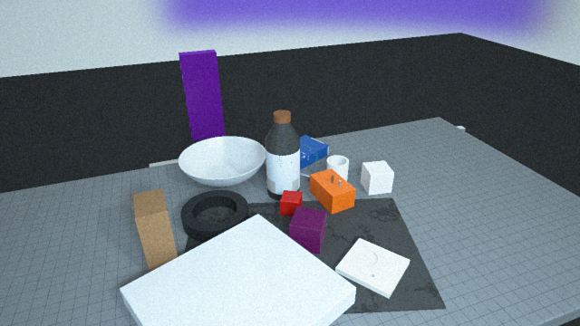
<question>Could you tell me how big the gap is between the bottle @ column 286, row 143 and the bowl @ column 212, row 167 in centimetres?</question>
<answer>1.8</answer>
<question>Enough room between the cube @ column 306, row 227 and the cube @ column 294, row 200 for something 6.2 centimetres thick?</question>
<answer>No</answer>
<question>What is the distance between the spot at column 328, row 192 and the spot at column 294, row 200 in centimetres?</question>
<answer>6.2</answer>
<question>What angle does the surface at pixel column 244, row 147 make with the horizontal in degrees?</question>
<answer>54</answer>
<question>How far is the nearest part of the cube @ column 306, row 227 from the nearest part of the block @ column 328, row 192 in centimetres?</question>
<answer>5.4</answer>
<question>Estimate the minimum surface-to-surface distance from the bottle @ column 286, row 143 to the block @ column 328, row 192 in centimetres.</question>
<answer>1.9</answer>
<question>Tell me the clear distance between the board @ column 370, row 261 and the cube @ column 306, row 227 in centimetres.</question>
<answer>3.7</answer>
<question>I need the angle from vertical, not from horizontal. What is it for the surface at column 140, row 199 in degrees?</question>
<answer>90</answer>
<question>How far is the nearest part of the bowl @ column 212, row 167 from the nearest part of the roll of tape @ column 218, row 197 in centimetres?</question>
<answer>1.3</answer>
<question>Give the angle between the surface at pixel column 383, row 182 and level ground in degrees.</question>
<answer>90</answer>
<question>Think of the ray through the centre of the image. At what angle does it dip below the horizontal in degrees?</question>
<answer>31</answer>
